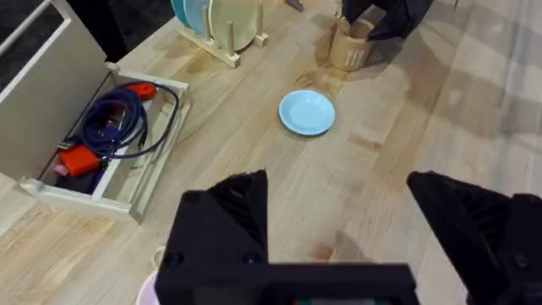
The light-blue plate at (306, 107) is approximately 7.9 cm in width.
